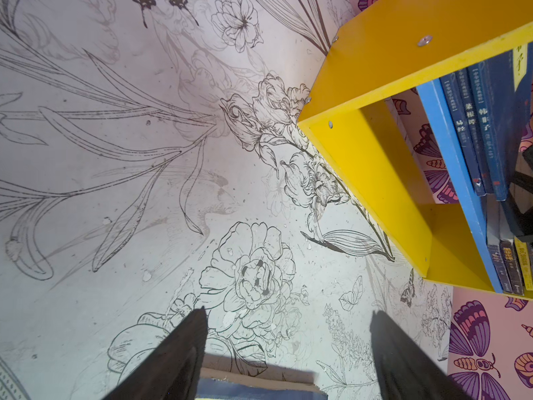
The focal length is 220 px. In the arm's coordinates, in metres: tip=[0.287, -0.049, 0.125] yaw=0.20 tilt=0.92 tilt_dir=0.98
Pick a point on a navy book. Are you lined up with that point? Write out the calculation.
Navy book: pixel (452, 103)
Where the gripper would land if it went straight down: (183, 278)
Error right in the picture ~ 0.173 m
Error up in the picture ~ 0.142 m
Picture right, in the arm's axes = (cos(yaw), sin(yaw)) = (cos(0.20), sin(0.20)) = (0.980, 0.199)
Picture up, in the arm's axes = (-sin(yaw), cos(yaw)) = (-0.199, 0.980)
Move = error right * picture right + error up * picture up = 0.173 * (0.980, 0.199) + 0.142 * (-0.199, 0.980) = (0.141, 0.174) m
New position = tip + move = (0.287, -0.049) + (0.141, 0.174) = (0.428, 0.125) m
Distance to move = sqrt(0.141**2 + 0.174**2) = 0.224 m
Lined up (within 0.02 m)? 0.224 >= 0.02, so no
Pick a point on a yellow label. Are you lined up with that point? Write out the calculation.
Yellow label: pixel (519, 61)
Where the gripper would land if it went straight down: (183, 278)
Error right in the picture ~ 0.232 m
Error up in the picture ~ 0.186 m
Picture right, in the arm's axes = (cos(yaw), sin(yaw)) = (cos(0.20), sin(0.20)) = (0.980, 0.199)
Picture up, in the arm's axes = (-sin(yaw), cos(yaw)) = (-0.199, 0.980)
Move = error right * picture right + error up * picture up = 0.232 * (0.980, 0.199) + 0.186 * (-0.199, 0.980) = (0.190, 0.228) m
New position = tip + move = (0.287, -0.049) + (0.190, 0.228) = (0.477, 0.179) m
Distance to move = sqrt(0.190**2 + 0.228**2) = 0.297 m
Lined up (within 0.02 m)? 0.297 >= 0.02, so no
